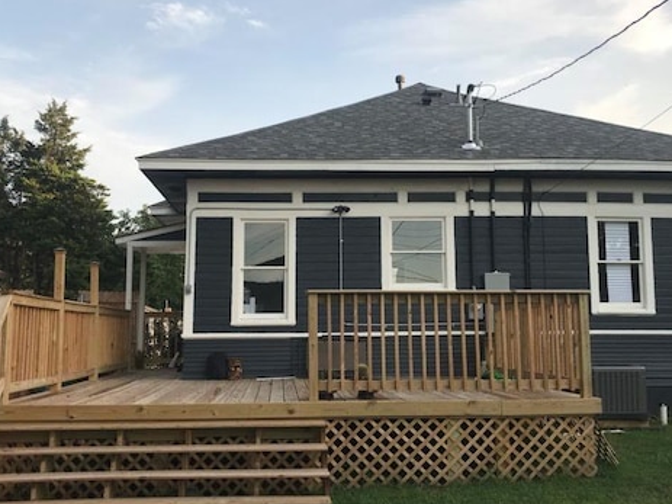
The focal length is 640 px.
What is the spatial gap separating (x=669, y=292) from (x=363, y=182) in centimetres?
448

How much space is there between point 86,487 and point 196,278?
375 cm

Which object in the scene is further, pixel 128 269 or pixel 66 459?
pixel 128 269

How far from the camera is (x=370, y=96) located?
11850 mm

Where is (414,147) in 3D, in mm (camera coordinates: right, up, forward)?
(1100, 1470, 9024)

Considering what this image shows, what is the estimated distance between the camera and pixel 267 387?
7010 mm

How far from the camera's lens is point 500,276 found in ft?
27.9

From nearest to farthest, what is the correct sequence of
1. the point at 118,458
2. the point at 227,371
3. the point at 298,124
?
the point at 118,458 < the point at 227,371 < the point at 298,124

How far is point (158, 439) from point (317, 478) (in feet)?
4.49

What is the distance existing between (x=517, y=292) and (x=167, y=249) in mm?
6561

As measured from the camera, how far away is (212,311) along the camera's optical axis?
8.47 m

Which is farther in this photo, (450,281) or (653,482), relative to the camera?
(450,281)

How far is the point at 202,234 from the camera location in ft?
28.1

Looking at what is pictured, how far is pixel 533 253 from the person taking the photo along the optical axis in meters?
8.85

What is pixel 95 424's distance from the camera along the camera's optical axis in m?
5.04

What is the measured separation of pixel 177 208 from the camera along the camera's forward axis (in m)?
10.2

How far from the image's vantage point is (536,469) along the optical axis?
558cm

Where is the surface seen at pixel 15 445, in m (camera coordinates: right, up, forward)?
(-2.55, -1.53, 5.09)

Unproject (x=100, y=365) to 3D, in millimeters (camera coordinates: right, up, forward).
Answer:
(-3029, -1457, 8247)

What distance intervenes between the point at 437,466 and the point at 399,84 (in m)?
10.0

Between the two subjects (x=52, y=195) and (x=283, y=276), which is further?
(x=52, y=195)

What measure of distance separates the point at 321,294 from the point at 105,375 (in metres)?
4.57

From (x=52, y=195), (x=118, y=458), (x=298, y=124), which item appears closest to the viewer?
(x=118, y=458)
